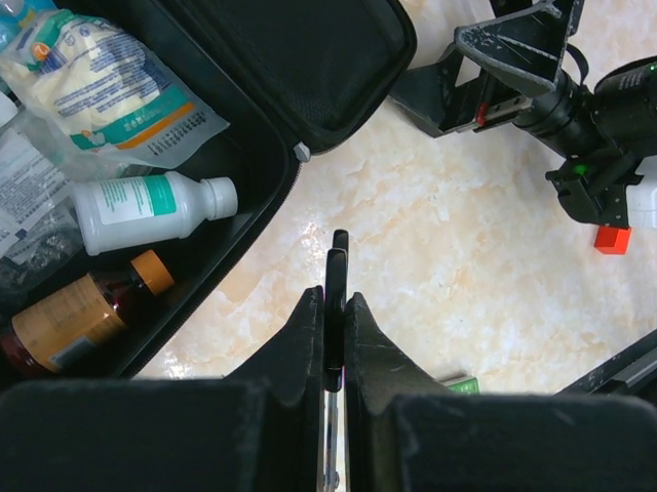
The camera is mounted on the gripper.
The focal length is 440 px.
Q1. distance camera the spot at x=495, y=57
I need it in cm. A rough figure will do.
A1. Around 30 centimetres.

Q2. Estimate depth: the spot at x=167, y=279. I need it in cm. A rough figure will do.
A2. Roughly 28 centimetres from the viewpoint.

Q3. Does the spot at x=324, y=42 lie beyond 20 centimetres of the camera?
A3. Yes

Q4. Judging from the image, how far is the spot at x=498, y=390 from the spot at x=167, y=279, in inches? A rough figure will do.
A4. Somewhere around 15 inches.

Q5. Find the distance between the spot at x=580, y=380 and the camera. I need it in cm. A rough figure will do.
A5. About 53 centimetres.

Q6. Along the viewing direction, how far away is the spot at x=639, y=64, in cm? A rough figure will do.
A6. Depth: 36 centimetres.

